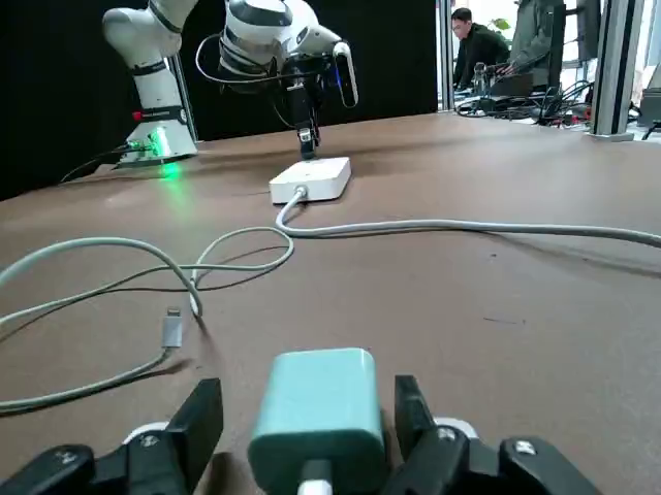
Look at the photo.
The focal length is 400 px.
Distance (point (366, 85), point (600, 317)) (inches) ... 66.8
range point (126, 301) to point (363, 56) (inches) ... 65.5
depth to point (59, 191) (inches) ... 34.1
distance camera to point (194, 195) (inches) ... 24.8
